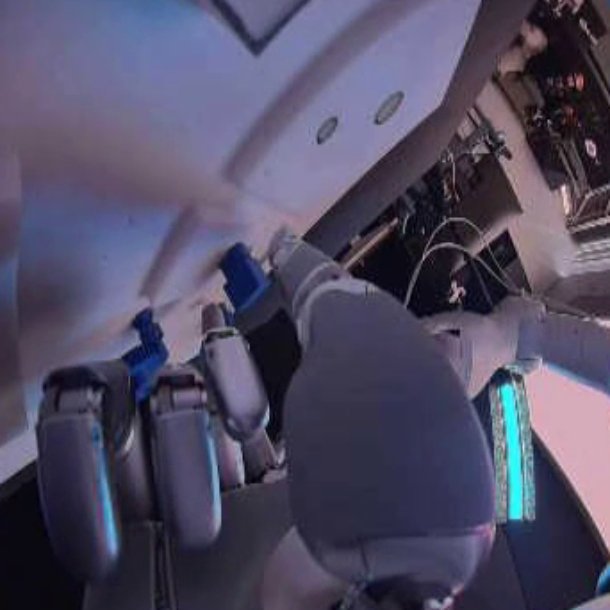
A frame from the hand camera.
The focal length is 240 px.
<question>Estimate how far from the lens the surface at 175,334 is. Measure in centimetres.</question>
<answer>about 18.8 cm</answer>
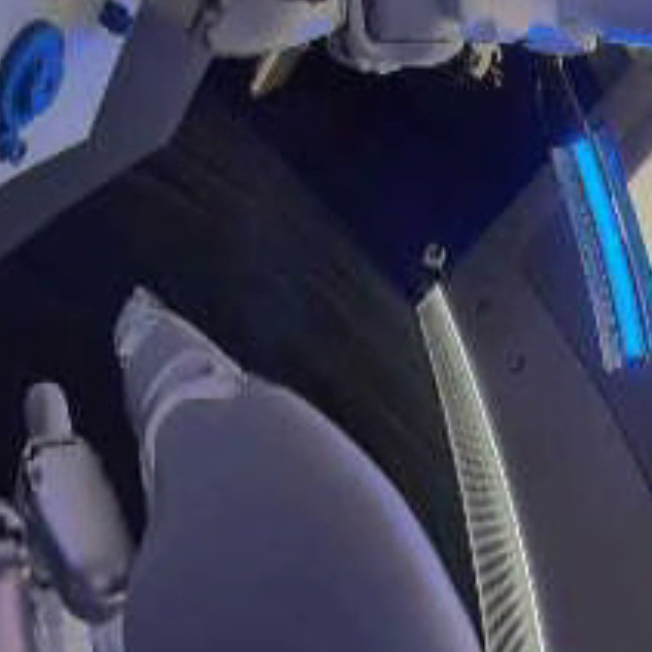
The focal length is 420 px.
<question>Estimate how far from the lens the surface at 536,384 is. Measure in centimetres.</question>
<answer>about 196.4 cm</answer>
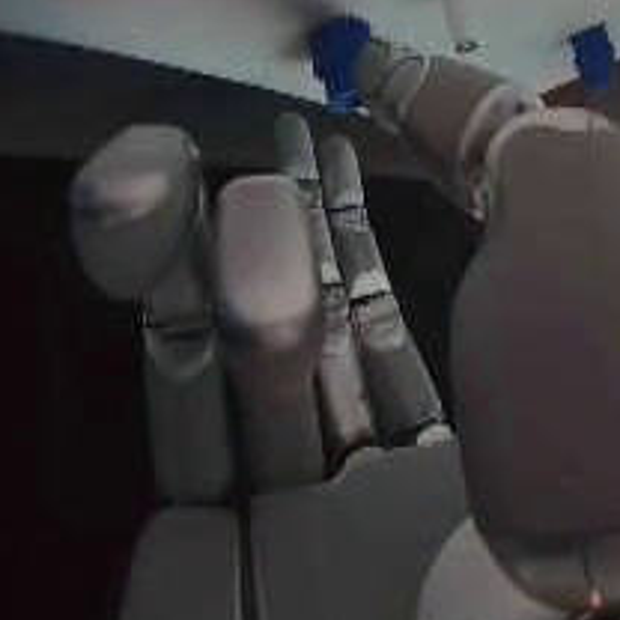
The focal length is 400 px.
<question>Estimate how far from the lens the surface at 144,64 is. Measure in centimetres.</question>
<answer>about 12.6 cm</answer>
